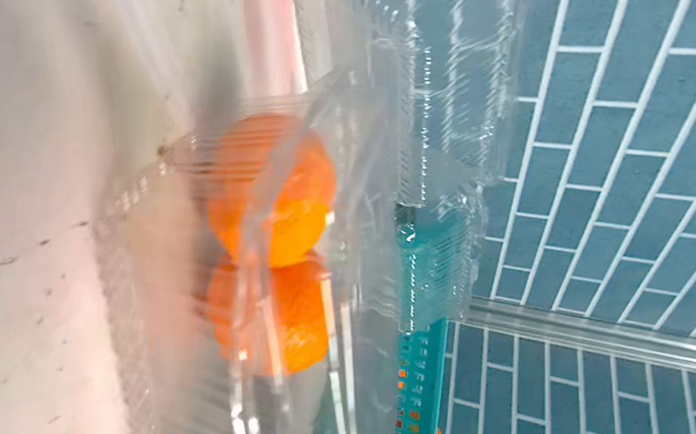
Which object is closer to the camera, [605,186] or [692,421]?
[605,186]

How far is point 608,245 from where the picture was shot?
803mm

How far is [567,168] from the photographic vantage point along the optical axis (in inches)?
27.43

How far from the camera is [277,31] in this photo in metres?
0.313

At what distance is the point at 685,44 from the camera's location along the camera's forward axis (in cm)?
54.6

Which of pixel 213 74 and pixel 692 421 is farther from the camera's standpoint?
pixel 692 421

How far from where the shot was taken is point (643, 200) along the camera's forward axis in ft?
2.362

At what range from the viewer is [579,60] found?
0.575m

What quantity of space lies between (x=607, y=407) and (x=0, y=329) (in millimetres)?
918

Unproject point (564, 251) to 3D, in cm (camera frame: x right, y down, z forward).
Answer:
(26.8, 3.7, 83.1)

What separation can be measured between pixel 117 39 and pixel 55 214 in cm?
5.5

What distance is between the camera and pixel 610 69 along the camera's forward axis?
57.8 centimetres

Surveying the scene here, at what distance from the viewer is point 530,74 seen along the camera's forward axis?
594 millimetres

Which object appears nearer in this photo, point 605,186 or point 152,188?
point 152,188

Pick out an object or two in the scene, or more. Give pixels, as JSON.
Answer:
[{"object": "oranges", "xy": [274, 190]}]

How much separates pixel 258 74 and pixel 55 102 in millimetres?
161

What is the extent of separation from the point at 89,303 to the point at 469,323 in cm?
86.0

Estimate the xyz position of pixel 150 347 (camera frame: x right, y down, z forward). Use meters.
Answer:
(-0.076, 0.047, 0.207)
